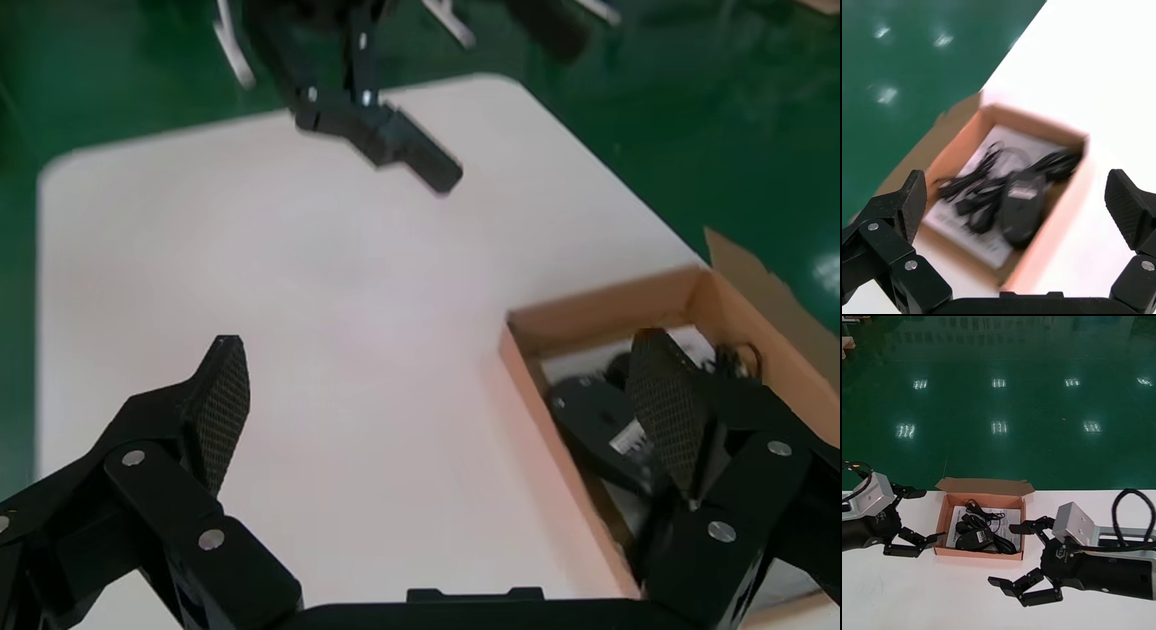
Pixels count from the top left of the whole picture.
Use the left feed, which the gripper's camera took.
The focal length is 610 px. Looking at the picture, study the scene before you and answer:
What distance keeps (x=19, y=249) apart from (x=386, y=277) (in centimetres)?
165.8

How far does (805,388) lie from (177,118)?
2323 millimetres

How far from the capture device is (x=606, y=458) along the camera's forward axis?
0.403 meters

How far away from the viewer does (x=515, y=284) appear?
0.567m

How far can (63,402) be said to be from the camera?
1.471 ft

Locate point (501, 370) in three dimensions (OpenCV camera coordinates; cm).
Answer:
(6.6, 4.6, 50.1)

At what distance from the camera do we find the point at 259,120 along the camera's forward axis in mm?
723

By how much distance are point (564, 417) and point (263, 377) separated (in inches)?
9.15

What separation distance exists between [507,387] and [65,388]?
0.344 m

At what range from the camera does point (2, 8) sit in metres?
2.786

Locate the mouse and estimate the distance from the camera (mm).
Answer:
(605,422), 421 mm

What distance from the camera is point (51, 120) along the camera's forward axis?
2.202 meters

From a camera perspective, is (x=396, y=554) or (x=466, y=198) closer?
(x=396, y=554)

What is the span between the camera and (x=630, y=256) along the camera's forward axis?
604 millimetres

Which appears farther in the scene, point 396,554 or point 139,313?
point 139,313

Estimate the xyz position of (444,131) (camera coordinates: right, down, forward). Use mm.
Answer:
(29, -222, 734)

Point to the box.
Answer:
(583, 312)

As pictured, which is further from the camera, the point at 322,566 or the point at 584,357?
the point at 584,357

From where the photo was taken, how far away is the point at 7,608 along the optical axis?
0.234 ft
